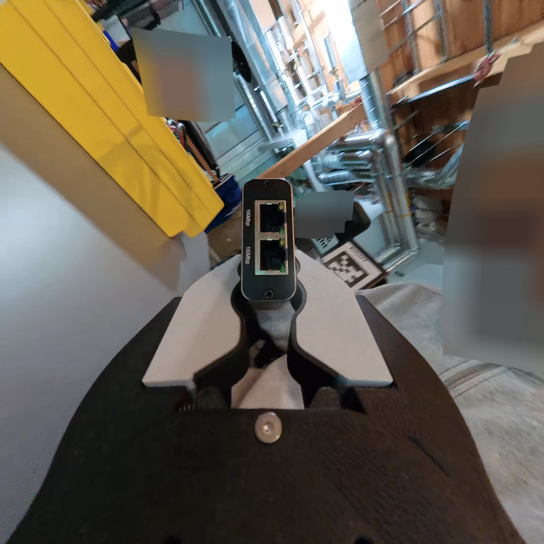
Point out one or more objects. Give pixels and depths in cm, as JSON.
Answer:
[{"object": "switch", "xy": [267, 235], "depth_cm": 9.3}]

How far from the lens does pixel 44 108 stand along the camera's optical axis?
0.861 feet

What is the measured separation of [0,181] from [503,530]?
10.18 inches

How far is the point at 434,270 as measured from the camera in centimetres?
290.8

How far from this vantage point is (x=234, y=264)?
0.375 ft

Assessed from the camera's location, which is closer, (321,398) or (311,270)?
(321,398)

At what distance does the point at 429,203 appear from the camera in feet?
10.178

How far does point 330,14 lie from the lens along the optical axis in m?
2.125

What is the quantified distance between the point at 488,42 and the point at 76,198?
8.375ft

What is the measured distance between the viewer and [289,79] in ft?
12.840

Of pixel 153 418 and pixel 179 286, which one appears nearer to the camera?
pixel 153 418

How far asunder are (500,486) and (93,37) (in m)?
0.542

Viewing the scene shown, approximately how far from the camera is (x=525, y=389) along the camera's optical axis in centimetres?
19.8

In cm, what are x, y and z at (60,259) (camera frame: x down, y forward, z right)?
(-0.8, 14.8, -13.7)

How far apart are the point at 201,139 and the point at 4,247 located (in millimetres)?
1657

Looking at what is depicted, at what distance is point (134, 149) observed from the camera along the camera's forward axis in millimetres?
298

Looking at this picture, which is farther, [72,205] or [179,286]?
[179,286]

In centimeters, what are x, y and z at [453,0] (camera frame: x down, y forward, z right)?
(-238.0, 200.3, 159.5)
